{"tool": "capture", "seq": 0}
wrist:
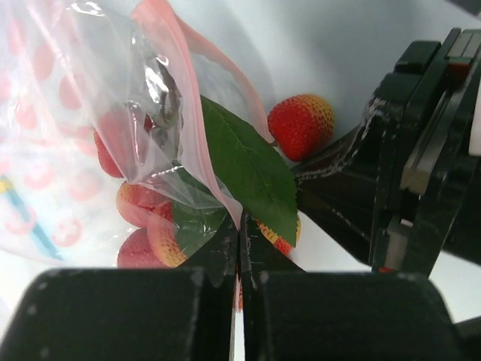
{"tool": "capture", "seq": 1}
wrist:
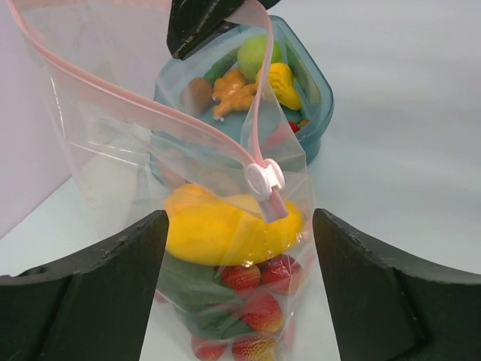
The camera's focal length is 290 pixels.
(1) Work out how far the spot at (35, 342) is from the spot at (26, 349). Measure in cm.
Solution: 0.2 centimeters
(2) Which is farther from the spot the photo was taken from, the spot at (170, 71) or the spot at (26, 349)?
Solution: the spot at (170, 71)
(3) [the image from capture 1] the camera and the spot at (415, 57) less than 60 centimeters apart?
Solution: yes
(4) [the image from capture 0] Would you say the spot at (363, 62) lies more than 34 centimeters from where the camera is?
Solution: no
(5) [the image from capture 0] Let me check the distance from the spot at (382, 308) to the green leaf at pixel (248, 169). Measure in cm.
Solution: 11.6 centimeters
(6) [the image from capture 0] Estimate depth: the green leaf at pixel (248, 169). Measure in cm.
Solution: 14.6 centimeters
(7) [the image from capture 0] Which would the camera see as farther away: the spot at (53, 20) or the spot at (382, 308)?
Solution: the spot at (53, 20)
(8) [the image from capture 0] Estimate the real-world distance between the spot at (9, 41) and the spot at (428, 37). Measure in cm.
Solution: 30.0 centimeters
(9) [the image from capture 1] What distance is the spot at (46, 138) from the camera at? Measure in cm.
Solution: 54.6 centimeters
